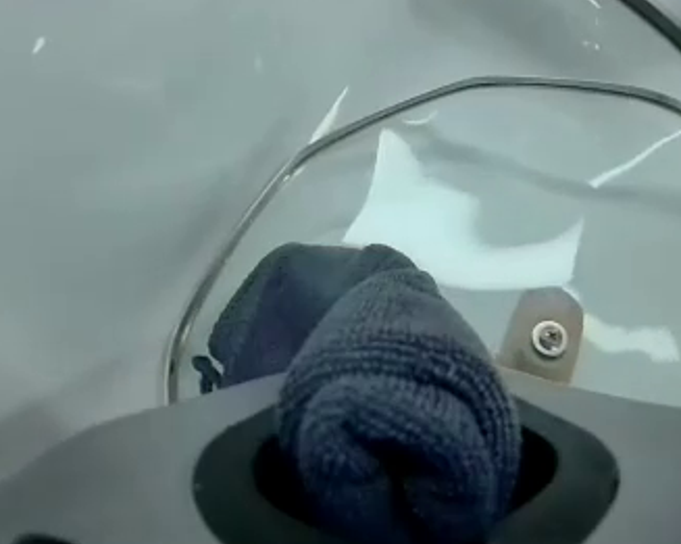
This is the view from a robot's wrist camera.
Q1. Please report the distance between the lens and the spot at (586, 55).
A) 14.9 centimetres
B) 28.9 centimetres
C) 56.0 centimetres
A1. A

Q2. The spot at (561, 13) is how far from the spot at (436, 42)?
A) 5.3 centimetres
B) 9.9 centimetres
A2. B

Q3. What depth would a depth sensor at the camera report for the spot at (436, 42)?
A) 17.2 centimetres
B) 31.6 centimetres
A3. A

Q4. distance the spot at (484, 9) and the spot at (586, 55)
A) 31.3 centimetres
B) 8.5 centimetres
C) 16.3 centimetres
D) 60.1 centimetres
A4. B

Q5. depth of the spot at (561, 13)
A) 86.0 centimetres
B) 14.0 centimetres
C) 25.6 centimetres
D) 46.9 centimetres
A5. B

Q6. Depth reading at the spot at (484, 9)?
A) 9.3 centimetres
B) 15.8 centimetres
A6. B

